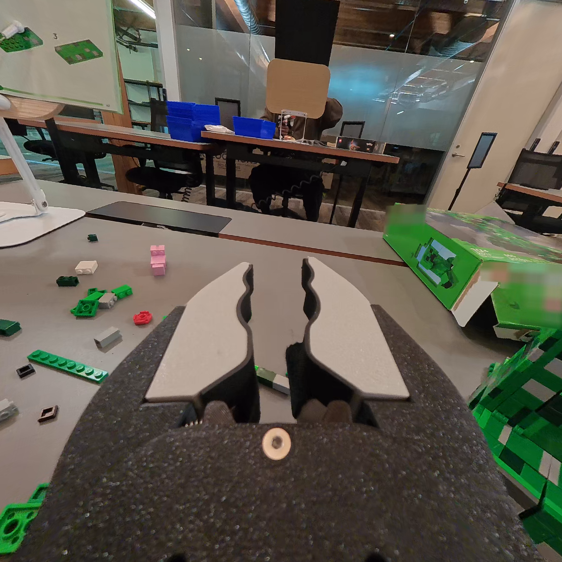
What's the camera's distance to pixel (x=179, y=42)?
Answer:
about 294.7 cm
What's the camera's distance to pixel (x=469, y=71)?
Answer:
about 285.6 cm
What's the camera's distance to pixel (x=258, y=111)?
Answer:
about 325.0 cm
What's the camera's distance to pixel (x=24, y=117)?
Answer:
about 29.8 cm
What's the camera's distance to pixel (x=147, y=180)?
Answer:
about 201.3 cm
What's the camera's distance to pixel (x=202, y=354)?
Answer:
about 7.3 cm
